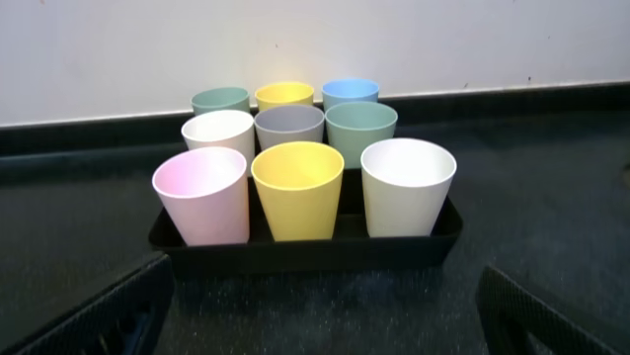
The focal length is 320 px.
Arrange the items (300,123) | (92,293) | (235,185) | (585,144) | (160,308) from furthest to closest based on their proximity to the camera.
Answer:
(585,144) > (300,123) > (235,185) > (160,308) > (92,293)

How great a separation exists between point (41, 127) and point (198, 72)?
0.789 ft

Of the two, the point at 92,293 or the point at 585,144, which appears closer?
the point at 92,293

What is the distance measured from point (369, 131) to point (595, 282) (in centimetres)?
22.4

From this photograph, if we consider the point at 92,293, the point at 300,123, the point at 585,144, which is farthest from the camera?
the point at 585,144

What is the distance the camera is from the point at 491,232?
0.31 m

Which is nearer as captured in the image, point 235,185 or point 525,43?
point 235,185

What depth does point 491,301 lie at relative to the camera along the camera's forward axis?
91 millimetres

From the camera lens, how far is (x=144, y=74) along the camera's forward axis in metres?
0.44

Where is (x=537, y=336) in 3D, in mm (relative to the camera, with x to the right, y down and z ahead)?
(51, 36, 73)

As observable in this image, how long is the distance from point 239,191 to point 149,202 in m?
0.17

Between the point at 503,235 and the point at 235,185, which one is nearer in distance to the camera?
the point at 235,185

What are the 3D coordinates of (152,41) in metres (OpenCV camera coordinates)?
(-0.215, -0.180, 0.416)

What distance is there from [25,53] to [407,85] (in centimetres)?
52.4

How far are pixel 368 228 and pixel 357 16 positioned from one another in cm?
29.6

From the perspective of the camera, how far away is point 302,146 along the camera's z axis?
28.9cm

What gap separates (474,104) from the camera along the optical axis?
1.628 ft

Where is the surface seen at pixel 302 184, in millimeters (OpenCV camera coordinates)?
(-12, 6, 300)

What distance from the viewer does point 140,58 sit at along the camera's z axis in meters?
0.42

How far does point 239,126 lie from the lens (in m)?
0.36

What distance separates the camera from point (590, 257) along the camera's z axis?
0.28m

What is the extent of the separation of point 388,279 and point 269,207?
0.12 m

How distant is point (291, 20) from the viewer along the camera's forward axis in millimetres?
419
